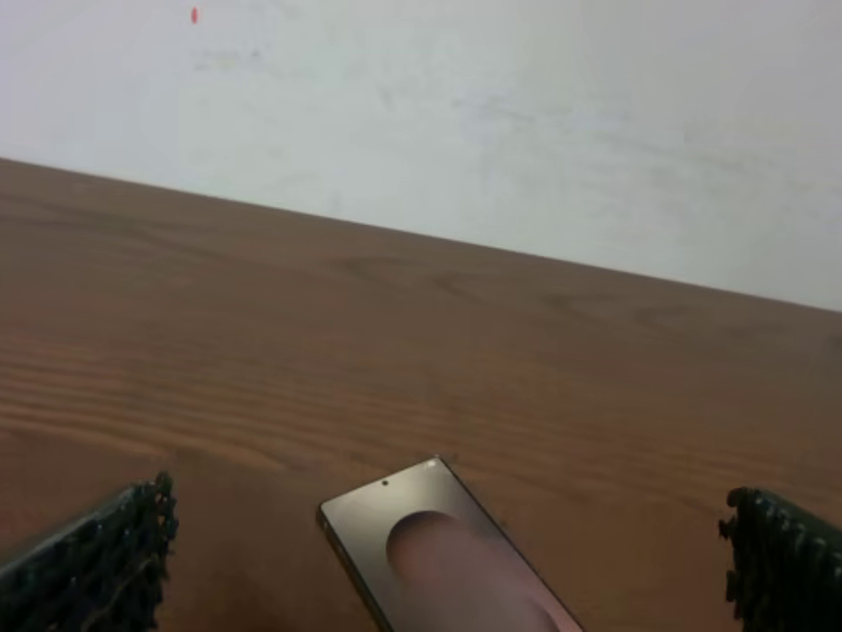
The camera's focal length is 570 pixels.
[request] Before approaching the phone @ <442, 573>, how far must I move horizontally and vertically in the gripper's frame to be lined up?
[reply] The gripper should go 1 cm left and 15 cm down.
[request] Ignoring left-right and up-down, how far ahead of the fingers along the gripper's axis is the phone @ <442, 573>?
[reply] Around 11 cm forward.
